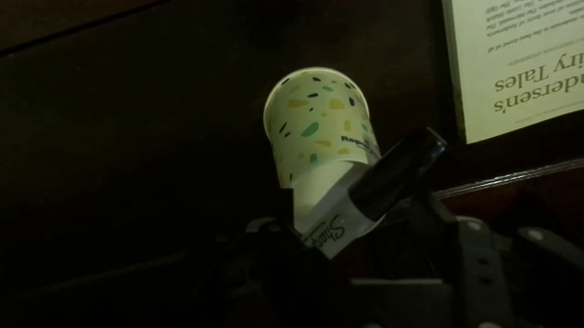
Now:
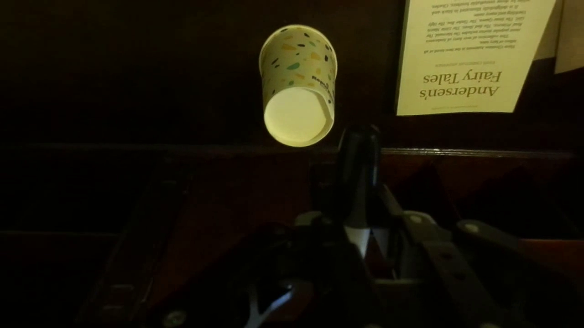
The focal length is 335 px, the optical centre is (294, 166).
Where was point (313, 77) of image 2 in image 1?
[343, 138]
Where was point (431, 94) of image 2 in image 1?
[512, 104]
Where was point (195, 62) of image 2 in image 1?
[187, 150]
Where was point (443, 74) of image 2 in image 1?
[523, 73]
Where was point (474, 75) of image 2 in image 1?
[570, 61]
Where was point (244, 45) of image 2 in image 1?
[241, 113]
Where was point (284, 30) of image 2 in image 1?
[285, 81]
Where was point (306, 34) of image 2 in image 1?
[316, 78]
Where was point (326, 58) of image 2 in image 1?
[352, 101]
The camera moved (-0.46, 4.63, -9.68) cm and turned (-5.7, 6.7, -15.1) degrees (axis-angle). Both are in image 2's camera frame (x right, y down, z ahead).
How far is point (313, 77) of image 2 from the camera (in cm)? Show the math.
Same point in image 1: (343, 138)
Lens distortion: small
With the camera's turn undone = (343, 138) rotated by (5.7, -6.7, 15.1) degrees = (314, 114)
Parallax in y = 114 - 77 = 37 px
Pixels from centre = 114 - 166 = -52 px
Depth = (focal length × move down - pixels from centre × move ahead) / parallax = (335 × 4.63 - (-52) × (-9.68)) / 37 = (1551.05 - 503.36) / 37 = 1047.69 / 37 = 28.3 cm
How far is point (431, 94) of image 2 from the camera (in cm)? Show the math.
Same point in image 1: (512, 104)
Lens distortion: small
With the camera's turn undone = (512, 104) rotated by (5.7, -6.7, 15.1) degrees = (475, 126)
Parallax in x = 475 - 431 = 44 px
Pixels from centre = 475 - 294 = 181 px
Depth = (focal length × move right - pixels from centre × move ahead) / parallax = (335 × (-0.46) - 181 × (-9.68)) / 44 = (-154.1 - (-1752.08)) / 44 = 1597.98 / 44 = 36.3 cm
